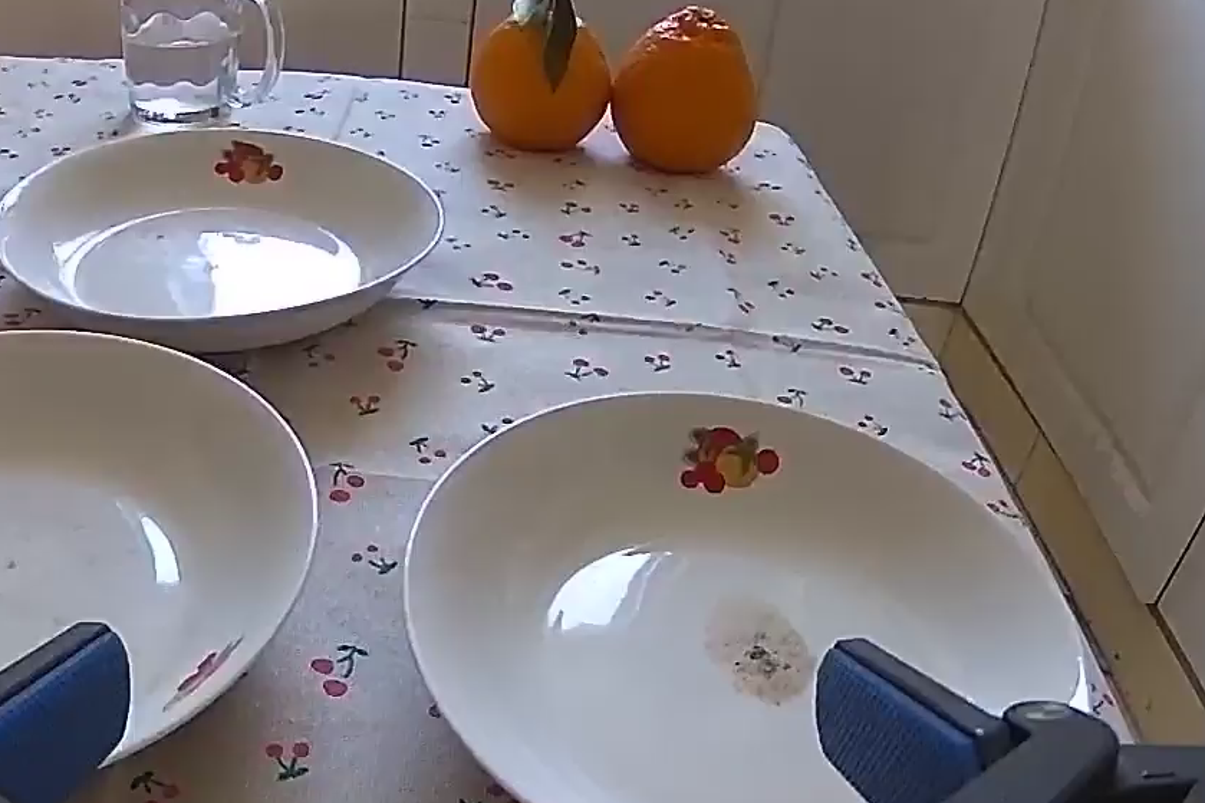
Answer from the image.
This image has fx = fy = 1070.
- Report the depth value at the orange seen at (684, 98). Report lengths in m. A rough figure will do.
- I'd estimate 0.56 meters.
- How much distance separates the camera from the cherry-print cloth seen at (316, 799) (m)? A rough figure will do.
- That's 0.23 meters.
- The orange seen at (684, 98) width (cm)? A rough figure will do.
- Probably around 8 centimeters.
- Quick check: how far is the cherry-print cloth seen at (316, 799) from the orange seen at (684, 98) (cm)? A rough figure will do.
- roughly 44 centimeters
